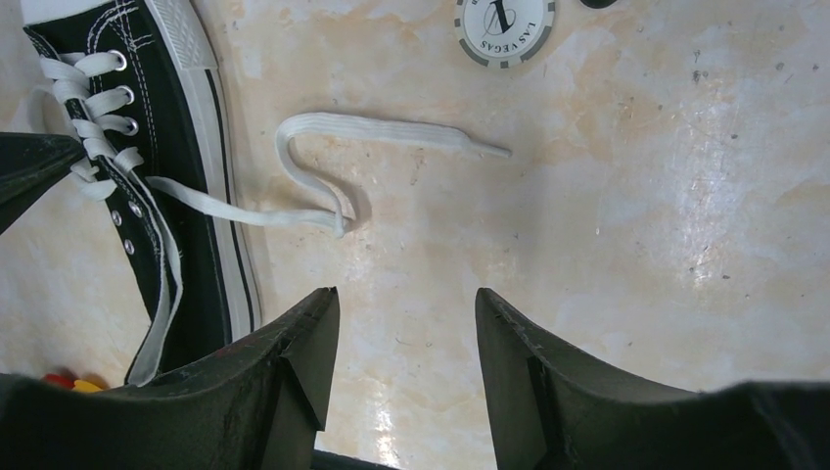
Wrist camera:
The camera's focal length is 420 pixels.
Input: Does a push to the left in the image carry the round grey-and-white token at x=502, y=26 away from or toward the shoe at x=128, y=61?
Output: Toward
Input: Which side of the gripper, from the camera's view, would a correct description put the shoe on, right or left?
Output: Left
